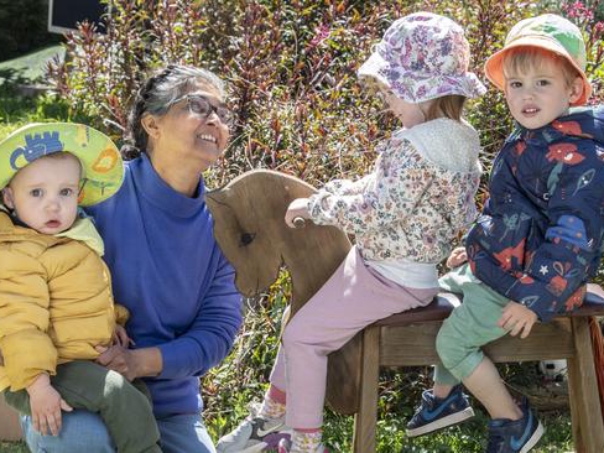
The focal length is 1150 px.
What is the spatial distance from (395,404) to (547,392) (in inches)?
25.2

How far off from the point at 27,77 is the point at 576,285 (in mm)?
10971

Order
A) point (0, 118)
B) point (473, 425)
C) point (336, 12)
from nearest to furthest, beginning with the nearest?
point (473, 425), point (336, 12), point (0, 118)

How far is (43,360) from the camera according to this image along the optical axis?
294 cm

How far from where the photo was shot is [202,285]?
11.4 ft

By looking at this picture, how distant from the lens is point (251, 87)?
499cm

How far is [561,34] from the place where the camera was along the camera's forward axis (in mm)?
3079

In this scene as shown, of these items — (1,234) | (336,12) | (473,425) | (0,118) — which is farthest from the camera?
(0,118)

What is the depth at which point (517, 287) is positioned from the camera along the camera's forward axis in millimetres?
3072

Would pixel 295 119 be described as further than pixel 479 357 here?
Yes

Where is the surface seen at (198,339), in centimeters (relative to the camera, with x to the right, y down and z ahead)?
(-30, 33, 338)

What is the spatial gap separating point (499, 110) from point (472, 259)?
1.78m

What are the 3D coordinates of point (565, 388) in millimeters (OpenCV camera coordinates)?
(1084, 666, 4705)

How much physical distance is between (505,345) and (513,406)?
0.57ft

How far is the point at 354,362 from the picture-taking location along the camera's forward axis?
3343 millimetres

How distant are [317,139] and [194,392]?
1.47m

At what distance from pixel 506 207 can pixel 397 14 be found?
2.39 meters

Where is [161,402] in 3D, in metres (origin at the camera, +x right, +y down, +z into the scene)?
(-0.42, 0.52, 3.43)

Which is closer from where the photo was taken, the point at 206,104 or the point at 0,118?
the point at 206,104

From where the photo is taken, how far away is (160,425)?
341cm

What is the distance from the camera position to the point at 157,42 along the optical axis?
19.1 feet

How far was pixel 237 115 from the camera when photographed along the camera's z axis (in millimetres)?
5063

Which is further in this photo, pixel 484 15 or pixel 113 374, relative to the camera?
pixel 484 15
